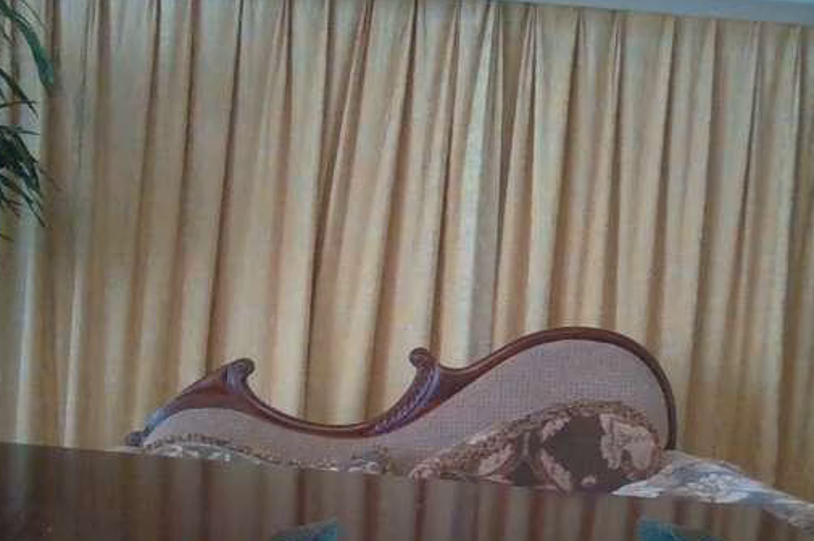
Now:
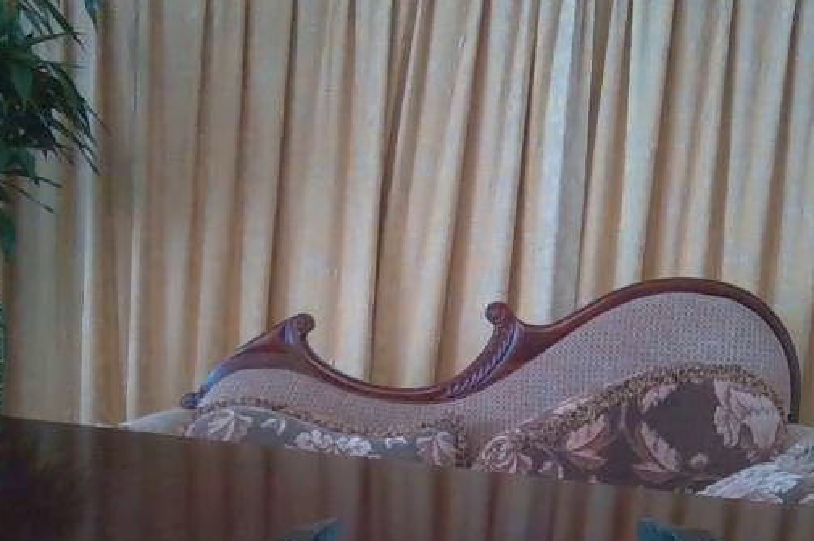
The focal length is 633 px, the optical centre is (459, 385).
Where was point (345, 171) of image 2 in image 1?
[282, 228]
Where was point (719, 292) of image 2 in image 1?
[609, 339]
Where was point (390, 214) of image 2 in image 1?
[323, 268]
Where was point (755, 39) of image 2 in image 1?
[636, 126]
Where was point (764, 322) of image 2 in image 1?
[646, 365]
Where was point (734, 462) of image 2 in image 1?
[616, 481]
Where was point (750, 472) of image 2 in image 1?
[627, 488]
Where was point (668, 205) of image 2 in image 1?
[569, 263]
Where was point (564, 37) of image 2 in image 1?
[477, 119]
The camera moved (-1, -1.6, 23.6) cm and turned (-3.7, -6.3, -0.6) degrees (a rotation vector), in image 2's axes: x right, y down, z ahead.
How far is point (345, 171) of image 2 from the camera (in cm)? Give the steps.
Match in image 1: (282, 228)
Lens distortion: small
Corrected for the turn = (282, 228) rotated by (3.7, 6.3, 0.6) degrees = (354, 187)
Parallax in y = 187 - 171 = 16 px
Pixels from centre = 187 - 385 = -198 px
Depth = (focal length · move down - pixels from centre · move ahead) / parallax = (633 · (-1.6) - (-198) · 23.6) / 16 = (-1012.8 - (-4672.8)) / 16 = 3660 / 16 = 228.8 cm
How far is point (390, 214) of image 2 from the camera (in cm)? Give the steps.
Match in image 1: (323, 268)
Lens distortion: small
Corrected for the turn = (323, 268) rotated by (3.7, 6.3, 0.6) degrees = (394, 226)
Parallax in y = 226 - 214 = 12 px
Pixels from centre = 226 - 385 = -159 px
Depth = (focal length · move down - pixels from centre · move ahead) / parallax = (633 · (-1.6) - (-159) · 23.6) / 12 = (-1012.8 - (-3752.4)) / 12 = 2739.6 / 12 = 228.3 cm
